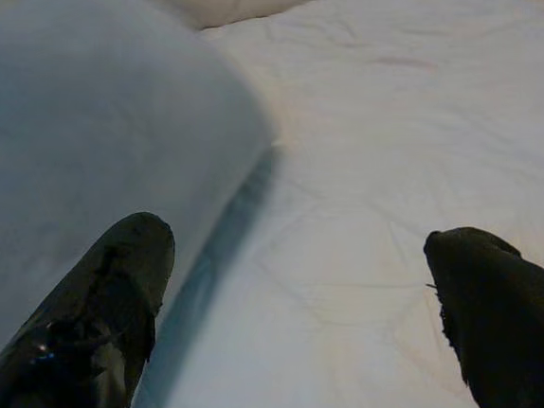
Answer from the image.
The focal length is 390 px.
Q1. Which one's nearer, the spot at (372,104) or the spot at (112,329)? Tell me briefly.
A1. the spot at (112,329)

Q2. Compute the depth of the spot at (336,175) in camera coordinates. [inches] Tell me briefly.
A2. Roughly 15 inches from the viewpoint.

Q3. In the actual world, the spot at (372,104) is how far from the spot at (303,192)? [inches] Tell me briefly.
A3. That's roughly 7 inches.

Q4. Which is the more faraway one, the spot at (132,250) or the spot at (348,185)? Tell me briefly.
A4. The spot at (348,185) is the farther one.

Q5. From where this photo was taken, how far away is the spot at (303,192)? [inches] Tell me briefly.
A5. About 15 inches.

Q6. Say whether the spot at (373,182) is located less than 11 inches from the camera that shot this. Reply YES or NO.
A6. NO

